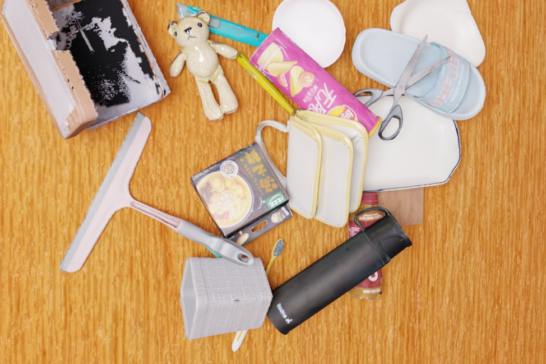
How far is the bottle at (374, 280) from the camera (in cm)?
85.6
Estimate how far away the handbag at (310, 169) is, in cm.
77.8
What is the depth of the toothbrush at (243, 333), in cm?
81.6
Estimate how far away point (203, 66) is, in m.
0.717
